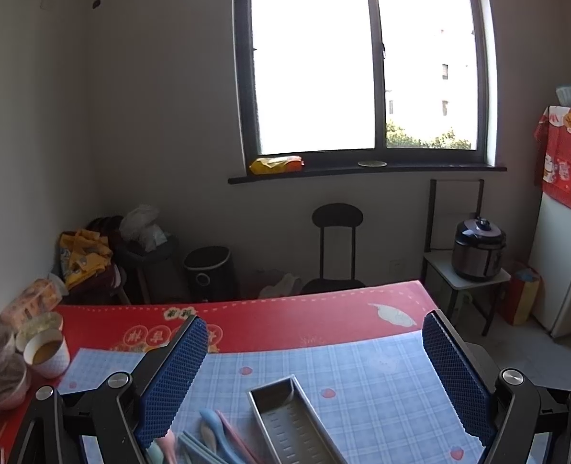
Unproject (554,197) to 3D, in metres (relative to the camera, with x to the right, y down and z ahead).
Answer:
(1.523, -0.216, 1.159)

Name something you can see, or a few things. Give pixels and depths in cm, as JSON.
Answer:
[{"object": "blue checked mat", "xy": [389, 383], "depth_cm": 49.8}, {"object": "empty perforated metal tray", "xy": [308, 445], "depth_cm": 39.8}, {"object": "rice cooker", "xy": [480, 249], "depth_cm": 114.1}, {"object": "pink spoon", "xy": [171, 457], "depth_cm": 37.2}, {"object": "black chair", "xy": [337, 216], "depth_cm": 139.9}, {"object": "blue spoon", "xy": [217, 431], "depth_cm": 42.2}]

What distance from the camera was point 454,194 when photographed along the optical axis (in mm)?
1444

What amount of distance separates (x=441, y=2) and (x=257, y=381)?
6.589ft

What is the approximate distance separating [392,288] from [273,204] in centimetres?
81.0

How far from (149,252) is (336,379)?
1054 mm

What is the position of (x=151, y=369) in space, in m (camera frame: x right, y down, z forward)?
(-0.044, 0.043, 0.081)

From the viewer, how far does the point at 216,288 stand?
1355mm

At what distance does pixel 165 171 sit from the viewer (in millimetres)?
1389

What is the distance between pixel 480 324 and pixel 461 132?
1186mm

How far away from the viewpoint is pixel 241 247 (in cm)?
152.6

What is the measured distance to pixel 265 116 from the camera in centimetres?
144.7

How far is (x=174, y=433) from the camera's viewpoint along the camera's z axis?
1.408 ft

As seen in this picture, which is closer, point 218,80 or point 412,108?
point 218,80

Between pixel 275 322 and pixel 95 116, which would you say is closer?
pixel 275 322

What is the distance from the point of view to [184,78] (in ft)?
4.044

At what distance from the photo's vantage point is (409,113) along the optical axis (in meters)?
1.440
